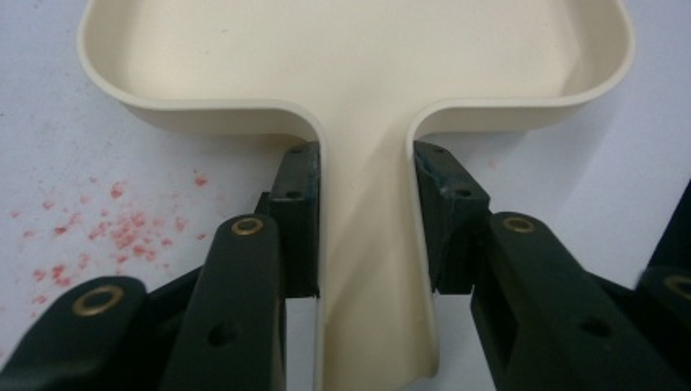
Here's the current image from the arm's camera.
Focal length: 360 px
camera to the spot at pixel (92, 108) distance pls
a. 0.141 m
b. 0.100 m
a
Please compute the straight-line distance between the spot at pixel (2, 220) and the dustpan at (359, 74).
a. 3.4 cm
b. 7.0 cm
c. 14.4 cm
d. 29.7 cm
c
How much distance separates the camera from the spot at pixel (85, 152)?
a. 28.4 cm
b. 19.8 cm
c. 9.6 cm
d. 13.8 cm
d
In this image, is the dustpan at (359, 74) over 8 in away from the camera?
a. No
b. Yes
a
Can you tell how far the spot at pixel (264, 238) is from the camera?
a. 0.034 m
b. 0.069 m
b
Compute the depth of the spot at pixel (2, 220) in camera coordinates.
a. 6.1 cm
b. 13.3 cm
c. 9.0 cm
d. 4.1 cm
b
